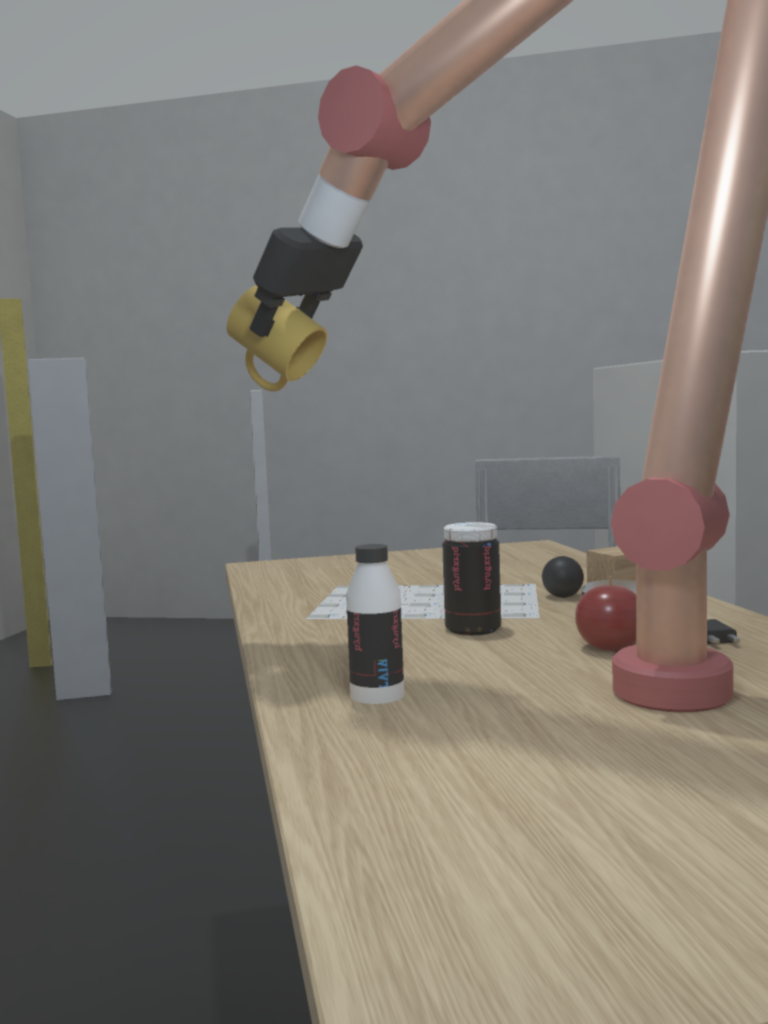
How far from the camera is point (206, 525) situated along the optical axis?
14.553 ft

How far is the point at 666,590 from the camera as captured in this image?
76.6 centimetres

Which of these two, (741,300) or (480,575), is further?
(480,575)

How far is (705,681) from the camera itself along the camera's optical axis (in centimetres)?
75.1

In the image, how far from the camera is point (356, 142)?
2.816ft

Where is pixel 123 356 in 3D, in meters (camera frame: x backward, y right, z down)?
(-4.421, -1.289, -0.769)

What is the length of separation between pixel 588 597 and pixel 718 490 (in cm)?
20.2

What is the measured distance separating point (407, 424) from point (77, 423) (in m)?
1.553

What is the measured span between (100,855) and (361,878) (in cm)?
181.2

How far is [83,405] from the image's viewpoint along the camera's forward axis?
3173mm

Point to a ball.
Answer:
(562,576)

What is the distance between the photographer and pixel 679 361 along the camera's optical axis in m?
0.738

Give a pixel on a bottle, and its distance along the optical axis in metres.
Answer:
(374, 629), 0.803 metres

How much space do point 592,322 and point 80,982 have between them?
3.212m

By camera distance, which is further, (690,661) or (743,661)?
(743,661)

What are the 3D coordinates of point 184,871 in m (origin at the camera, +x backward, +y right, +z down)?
(-2.004, -0.447, 0.806)

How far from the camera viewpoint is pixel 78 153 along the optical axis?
4.343 metres

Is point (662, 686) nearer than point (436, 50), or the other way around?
point (662, 686)

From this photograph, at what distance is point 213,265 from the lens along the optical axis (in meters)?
4.266
